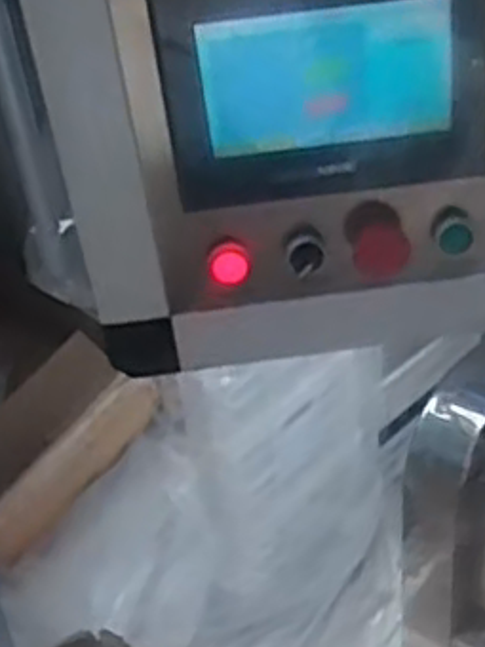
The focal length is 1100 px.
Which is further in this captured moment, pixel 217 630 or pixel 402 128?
pixel 217 630

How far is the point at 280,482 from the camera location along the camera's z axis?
6.716 ft

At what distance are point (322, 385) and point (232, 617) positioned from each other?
49.2 centimetres

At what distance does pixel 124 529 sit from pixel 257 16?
3.928ft

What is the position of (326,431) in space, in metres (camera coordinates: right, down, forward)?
(0.160, 0.206, 2.083)

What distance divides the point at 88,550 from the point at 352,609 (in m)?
0.573

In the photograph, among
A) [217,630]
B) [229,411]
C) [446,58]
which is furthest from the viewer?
[217,630]

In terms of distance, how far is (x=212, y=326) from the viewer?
0.805 metres

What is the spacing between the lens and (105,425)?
5.648 ft

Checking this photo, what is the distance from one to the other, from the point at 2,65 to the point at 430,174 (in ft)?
0.966

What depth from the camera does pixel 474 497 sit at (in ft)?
2.571

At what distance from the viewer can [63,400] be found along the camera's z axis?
179.9 centimetres

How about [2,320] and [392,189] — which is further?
[2,320]

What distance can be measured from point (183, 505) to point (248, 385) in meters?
0.238

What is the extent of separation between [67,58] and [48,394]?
1149 millimetres

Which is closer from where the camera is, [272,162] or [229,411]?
[272,162]

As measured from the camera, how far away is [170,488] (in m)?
1.790

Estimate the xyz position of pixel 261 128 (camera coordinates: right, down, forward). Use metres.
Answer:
(0.013, -0.125, 0.724)

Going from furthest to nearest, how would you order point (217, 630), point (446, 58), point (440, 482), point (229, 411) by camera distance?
1. point (217, 630)
2. point (229, 411)
3. point (440, 482)
4. point (446, 58)

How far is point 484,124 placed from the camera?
72.5 cm

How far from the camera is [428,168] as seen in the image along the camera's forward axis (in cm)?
74.5

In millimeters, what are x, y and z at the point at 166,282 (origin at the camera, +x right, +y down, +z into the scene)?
(-52, -28, 777)

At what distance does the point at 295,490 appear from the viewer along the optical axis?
6.862 ft
